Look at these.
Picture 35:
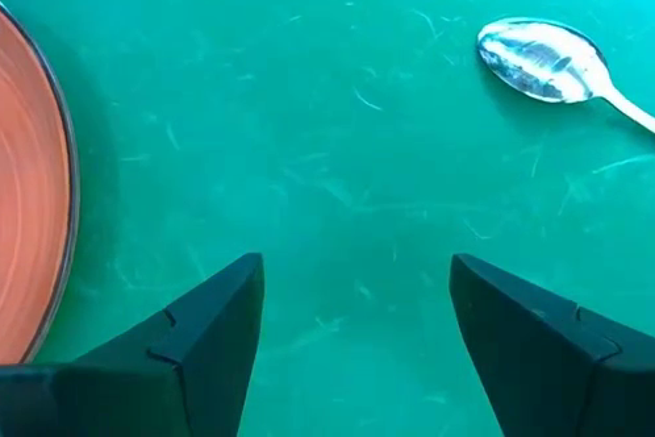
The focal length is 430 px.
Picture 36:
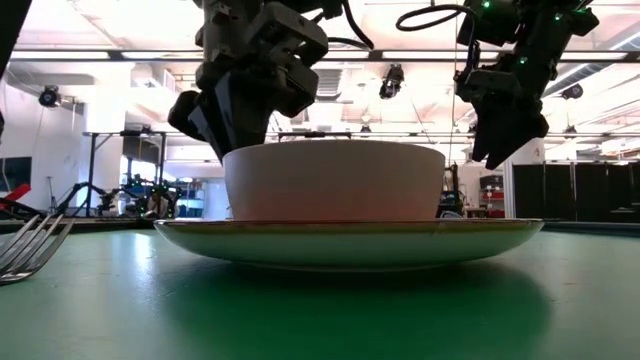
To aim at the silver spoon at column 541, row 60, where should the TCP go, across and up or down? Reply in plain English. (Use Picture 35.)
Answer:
The lateral and vertical move bringing the gripper in line with the silver spoon at column 541, row 60 is 3.7 inches right and 1.8 inches up.
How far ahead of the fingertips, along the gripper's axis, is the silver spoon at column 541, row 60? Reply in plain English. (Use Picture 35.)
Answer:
In the gripper's forward direction, the gap from the tips to the silver spoon at column 541, row 60 measures 4.8 inches.
